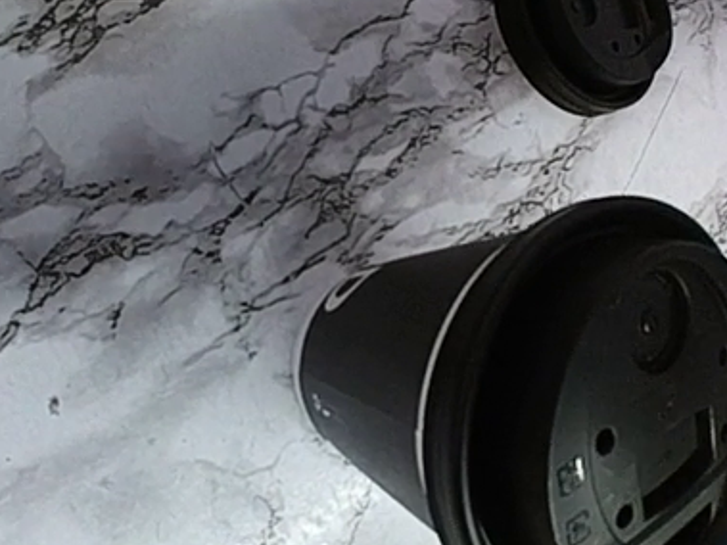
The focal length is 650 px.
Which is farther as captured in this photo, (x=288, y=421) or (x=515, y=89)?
(x=515, y=89)

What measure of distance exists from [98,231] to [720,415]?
0.550 feet

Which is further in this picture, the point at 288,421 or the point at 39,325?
the point at 288,421

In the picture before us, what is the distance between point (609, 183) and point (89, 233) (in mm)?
213

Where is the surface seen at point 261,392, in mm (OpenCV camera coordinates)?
(-32, 38, 200)

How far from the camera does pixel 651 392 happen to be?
106 mm

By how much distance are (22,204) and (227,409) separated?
0.286 feet

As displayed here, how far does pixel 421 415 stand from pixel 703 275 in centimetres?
6.0

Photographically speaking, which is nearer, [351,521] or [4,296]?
[4,296]

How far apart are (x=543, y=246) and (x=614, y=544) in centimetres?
5.5

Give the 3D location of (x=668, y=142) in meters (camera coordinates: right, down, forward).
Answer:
(0.152, -0.065, 0.294)

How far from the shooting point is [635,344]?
10.5cm

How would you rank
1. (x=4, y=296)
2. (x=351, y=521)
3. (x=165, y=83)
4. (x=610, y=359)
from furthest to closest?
1. (x=351, y=521)
2. (x=165, y=83)
3. (x=4, y=296)
4. (x=610, y=359)

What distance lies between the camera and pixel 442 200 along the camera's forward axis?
0.759ft

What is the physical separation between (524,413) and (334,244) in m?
0.122

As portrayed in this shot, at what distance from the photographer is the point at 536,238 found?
110 mm

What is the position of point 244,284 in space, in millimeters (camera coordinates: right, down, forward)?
(-37, 4, 198)

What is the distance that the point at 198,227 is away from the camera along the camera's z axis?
19.2cm

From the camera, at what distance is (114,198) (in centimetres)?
18.0

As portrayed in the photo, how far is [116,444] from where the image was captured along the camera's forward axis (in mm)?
179

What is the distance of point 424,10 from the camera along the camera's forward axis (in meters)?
0.230

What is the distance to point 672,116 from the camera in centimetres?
29.7

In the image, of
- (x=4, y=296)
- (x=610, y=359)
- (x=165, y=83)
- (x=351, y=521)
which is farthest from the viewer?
(x=351, y=521)
